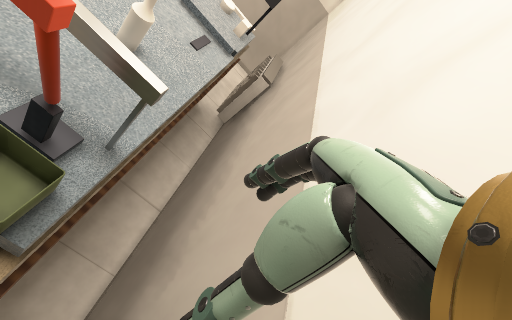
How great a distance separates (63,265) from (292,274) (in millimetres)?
1507

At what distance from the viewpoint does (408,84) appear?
61.3 cm

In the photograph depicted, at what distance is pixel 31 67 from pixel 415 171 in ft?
3.00

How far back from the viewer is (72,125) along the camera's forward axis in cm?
68.2

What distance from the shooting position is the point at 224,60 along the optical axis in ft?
4.77

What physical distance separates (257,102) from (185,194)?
3.064 ft

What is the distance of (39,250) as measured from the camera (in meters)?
0.68

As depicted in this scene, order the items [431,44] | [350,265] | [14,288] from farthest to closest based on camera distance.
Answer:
1. [14,288]
2. [431,44]
3. [350,265]

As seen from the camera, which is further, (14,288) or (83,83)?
(14,288)

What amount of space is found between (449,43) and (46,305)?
1703mm

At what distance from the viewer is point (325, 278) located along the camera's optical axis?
0.39 m

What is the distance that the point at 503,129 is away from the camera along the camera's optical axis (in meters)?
0.35

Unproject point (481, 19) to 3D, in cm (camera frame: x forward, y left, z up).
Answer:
(58.8, -52.1, 32.5)

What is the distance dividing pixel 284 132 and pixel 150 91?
0.57 m

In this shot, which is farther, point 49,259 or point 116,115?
point 49,259

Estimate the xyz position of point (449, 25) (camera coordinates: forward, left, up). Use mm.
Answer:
(676, -515, 358)

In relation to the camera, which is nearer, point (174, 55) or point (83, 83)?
point (83, 83)

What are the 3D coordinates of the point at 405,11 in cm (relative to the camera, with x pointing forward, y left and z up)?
(101.7, -59.8, 59.4)

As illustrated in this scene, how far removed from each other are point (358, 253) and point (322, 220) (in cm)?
1.3

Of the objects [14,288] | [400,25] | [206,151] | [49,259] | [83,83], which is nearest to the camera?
[83,83]

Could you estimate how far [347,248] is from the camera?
7.4 cm

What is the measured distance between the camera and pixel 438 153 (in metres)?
0.40

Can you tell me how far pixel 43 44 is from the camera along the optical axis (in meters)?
0.36
